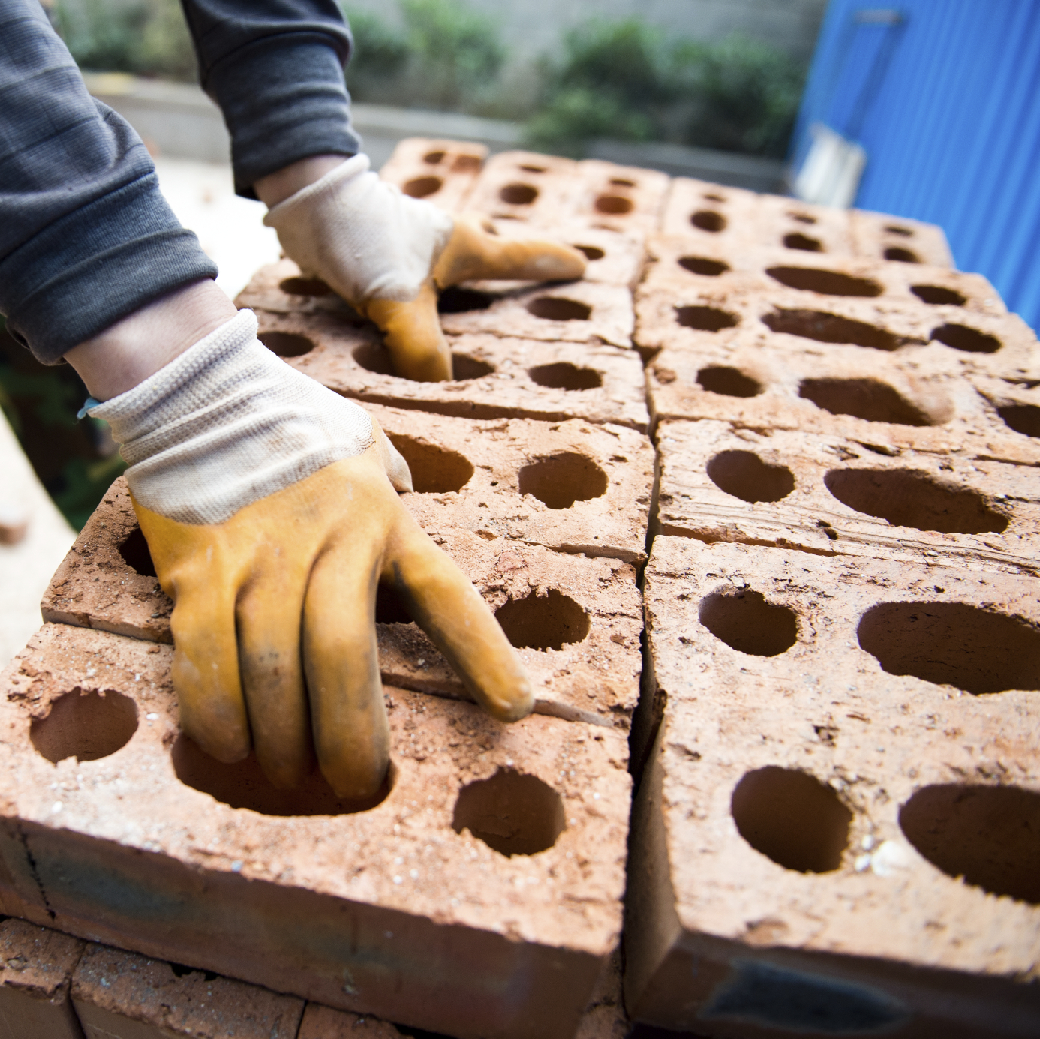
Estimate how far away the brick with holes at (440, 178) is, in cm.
85.5
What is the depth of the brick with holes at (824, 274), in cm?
71.6
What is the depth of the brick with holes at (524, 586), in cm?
43.9
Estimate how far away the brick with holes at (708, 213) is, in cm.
84.0
